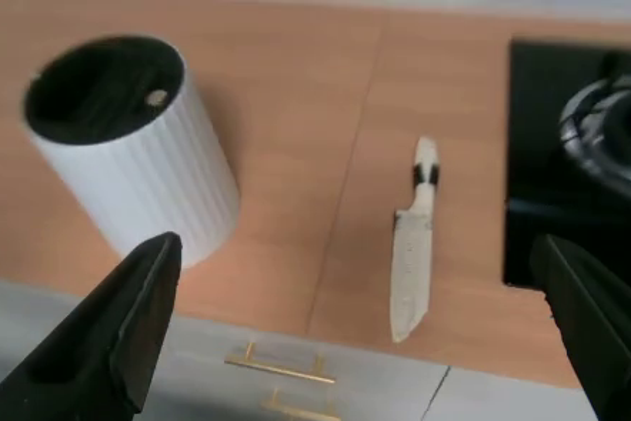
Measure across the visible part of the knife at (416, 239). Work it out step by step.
True span: about 3.9 cm
Edges: (394, 238), (430, 241)
Apparent span = sqrt((430 - 394)^2 + (241 - 238)^2) = 36 px
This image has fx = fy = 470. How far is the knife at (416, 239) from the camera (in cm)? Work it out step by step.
Distance = focal length * true span / apparent span = 470 * 3.9 / 36 = 50.9 cm
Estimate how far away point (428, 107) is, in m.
0.645
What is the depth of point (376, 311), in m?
0.494
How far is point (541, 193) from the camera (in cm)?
56.1
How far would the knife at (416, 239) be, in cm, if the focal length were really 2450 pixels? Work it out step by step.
Distance = focal length * true span / apparent span = 2450 * 3.9 / 36 = 265.4 cm
